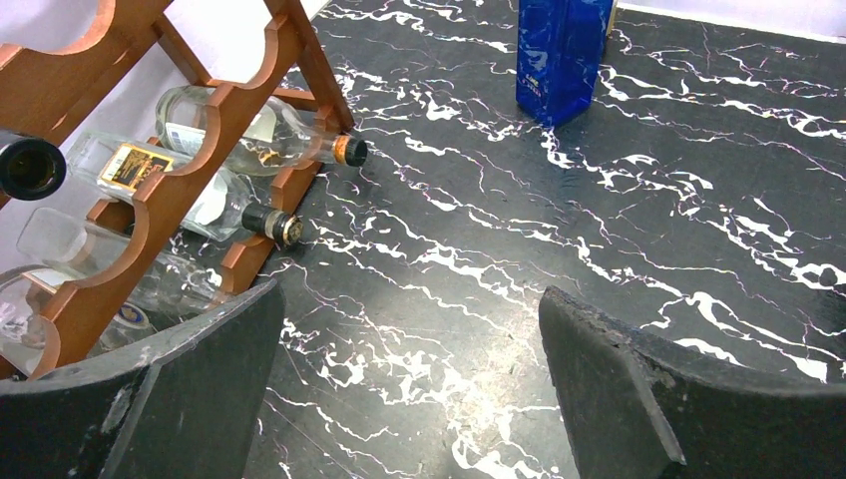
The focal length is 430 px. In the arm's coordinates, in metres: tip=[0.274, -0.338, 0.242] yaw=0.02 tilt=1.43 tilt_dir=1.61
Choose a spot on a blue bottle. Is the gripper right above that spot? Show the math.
Blue bottle: pixel (562, 27)
Where the gripper would land: (466, 413)
Gap right in the picture ≈ 0.114 m
Gap up in the picture ≈ 0.295 m
Picture right, in the arm's axes = (cos(yaw), sin(yaw)) = (cos(0.02), sin(0.02)) = (1.000, 0.020)
Picture up, in the arm's axes = (-sin(yaw), cos(yaw)) = (-0.020, 1.000)
Move = gap right · picture right + gap up · picture up = 0.114 · (1.000, 0.020) + 0.295 · (-0.020, 1.000) = (0.108, 0.297) m
Goal = tip + move = (0.274, -0.338) + (0.108, 0.297) = (0.382, -0.041) m
Distance to move = √(0.108² + 0.297²) = 0.316 m
Lined up (within 0.02 m)? 0.316 ≥ 0.02, so no
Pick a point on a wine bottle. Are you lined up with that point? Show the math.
Wine bottle: pixel (280, 140)
Where the gripper would land: (466, 413)
Gap right in the picture ≈ -0.195 m
Gap up in the picture ≈ 0.304 m
Picture right, in the arm's axes = (cos(yaw), sin(yaw)) = (cos(0.02), sin(0.02)) = (1.000, 0.020)
Picture up, in the arm's axes = (-sin(yaw), cos(yaw)) = (-0.020, 1.000)
Move = gap right · picture right + gap up · picture up = -0.195 · (1.000, 0.020) + 0.304 · (-0.020, 1.000) = (-0.201, 0.300) m
Goal = tip + move = (0.274, -0.338) + (-0.201, 0.300) = (0.073, -0.038) m
Distance to move = √((-0.201)² + 0.300²) = 0.361 m
Lined up (within 0.02 m)? 0.361 ≥ 0.02, so no
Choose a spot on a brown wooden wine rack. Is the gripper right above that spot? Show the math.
Brown wooden wine rack: pixel (57, 82)
Where the gripper would land: (466, 413)
Gap right in the picture ≈ -0.204 m
Gap up in the picture ≈ 0.144 m
Picture right, in the arm's axes = (cos(yaw), sin(yaw)) = (cos(0.02), sin(0.02)) = (1.000, 0.020)
Picture up, in the arm's axes = (-sin(yaw), cos(yaw)) = (-0.020, 1.000)
Move = gap right · picture right + gap up · picture up = -0.204 · (1.000, 0.020) + 0.144 · (-0.020, 1.000) = (-0.207, 0.140) m
Goal = tip + move = (0.274, -0.338) + (-0.207, 0.140) = (0.067, -0.198) m
Distance to move = √((-0.207)² + 0.140²) = 0.250 m
Lined up (within 0.02 m)? 0.250 ≥ 0.02, so no
